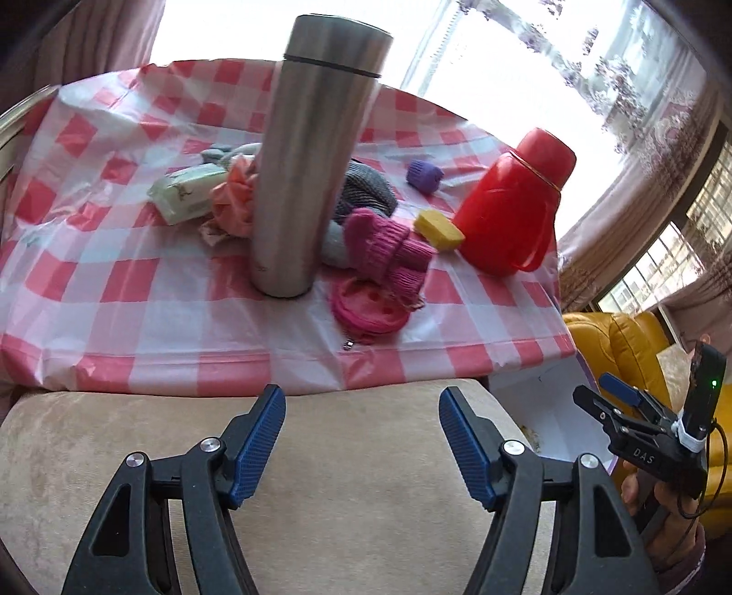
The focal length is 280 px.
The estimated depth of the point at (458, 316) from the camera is 0.303 m.
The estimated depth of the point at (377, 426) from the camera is 0.197 m.
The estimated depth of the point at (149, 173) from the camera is 0.297 m.
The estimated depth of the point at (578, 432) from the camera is 0.396 m.
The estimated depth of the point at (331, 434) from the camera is 0.184 m.
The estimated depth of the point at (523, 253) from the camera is 0.334 m.
